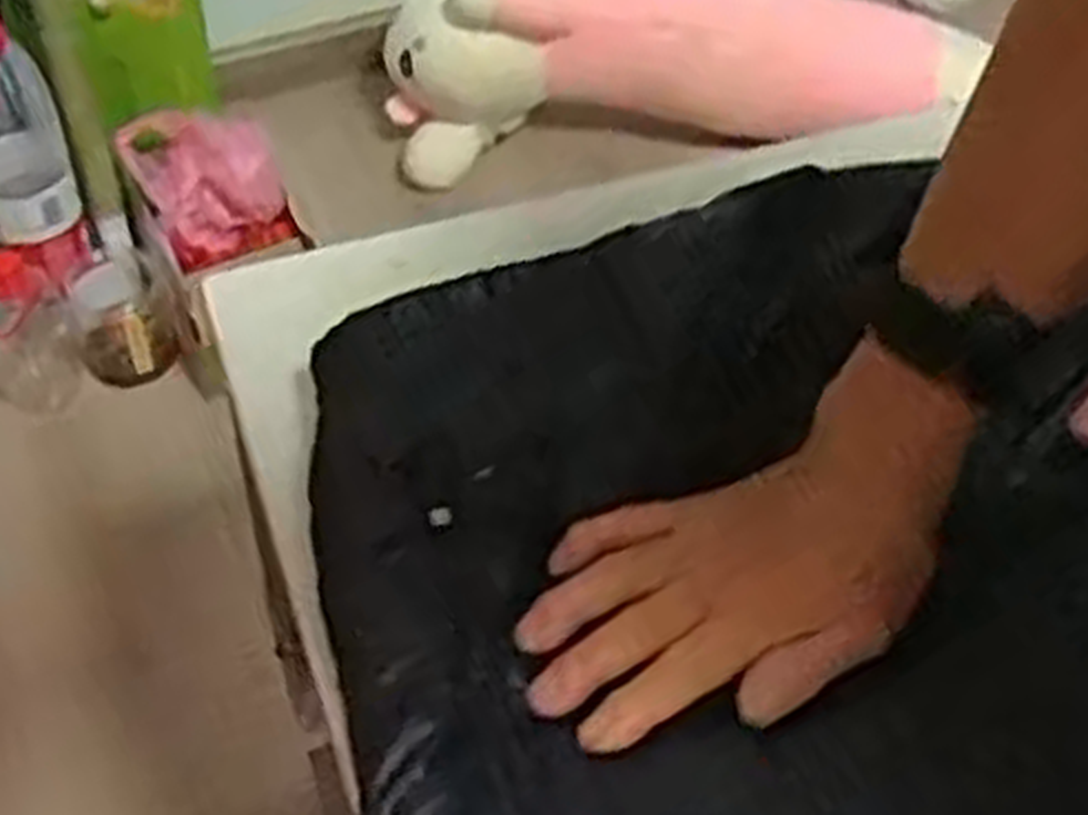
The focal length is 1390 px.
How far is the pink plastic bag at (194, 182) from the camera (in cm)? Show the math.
Endpoints: (165, 110), (217, 266)
Physical size: about 15.0 cm
Size in the image = sqrt((217 - 165)^2 + (266 - 110)^2) = 164 px
Distance from the camera = focal length * physical size / size in the image = 1390 * 15.0 / 164 = 127.1 cm
